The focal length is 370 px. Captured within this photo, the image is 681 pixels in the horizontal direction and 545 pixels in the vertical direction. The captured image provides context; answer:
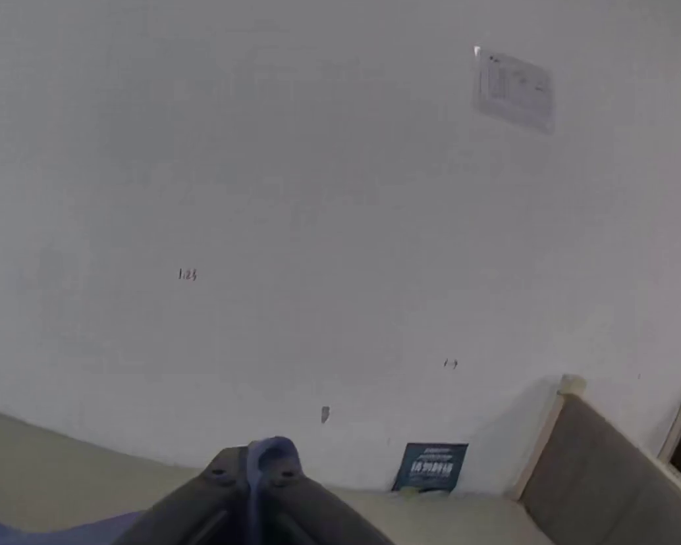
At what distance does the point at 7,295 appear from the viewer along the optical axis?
684 mm

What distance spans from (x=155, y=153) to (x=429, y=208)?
1.984 feet

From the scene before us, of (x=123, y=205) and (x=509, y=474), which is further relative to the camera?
(x=509, y=474)

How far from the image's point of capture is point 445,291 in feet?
2.81

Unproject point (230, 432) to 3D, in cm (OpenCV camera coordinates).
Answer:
(-25.8, 39.1, 82.9)

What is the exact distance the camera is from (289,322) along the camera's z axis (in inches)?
31.91

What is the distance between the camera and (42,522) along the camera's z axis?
17.41 inches

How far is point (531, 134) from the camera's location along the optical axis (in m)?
0.83

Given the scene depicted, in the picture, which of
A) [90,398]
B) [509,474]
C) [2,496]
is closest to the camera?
[2,496]

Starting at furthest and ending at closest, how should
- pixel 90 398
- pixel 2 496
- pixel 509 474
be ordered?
1. pixel 509 474
2. pixel 90 398
3. pixel 2 496

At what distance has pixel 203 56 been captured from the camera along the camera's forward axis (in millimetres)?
686

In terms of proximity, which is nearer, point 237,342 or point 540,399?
point 237,342

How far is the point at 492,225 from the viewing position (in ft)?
2.79

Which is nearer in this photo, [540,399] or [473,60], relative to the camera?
[473,60]

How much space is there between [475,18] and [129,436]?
4.503ft

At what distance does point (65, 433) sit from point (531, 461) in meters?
1.25

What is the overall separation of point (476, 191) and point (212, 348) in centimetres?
70.2

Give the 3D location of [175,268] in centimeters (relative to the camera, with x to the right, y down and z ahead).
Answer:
(-35.3, -1.0, 75.1)

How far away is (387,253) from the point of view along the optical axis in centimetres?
82.0

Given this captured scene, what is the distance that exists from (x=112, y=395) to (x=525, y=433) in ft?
3.74

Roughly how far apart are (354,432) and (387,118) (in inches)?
28.97

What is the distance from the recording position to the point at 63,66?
0.62 metres

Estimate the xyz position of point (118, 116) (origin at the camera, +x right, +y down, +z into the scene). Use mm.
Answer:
(-466, -353, 674)
